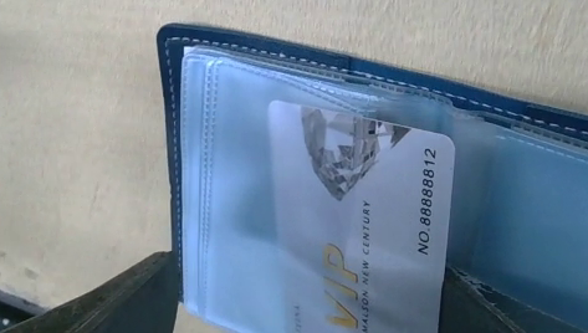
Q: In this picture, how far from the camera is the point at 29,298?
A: Approx. 0.261 m
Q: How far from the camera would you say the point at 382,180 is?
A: Approx. 0.122 m
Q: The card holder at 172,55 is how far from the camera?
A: Approx. 0.163 m
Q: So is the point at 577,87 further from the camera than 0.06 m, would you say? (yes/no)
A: Yes
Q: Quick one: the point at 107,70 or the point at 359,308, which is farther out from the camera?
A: The point at 107,70
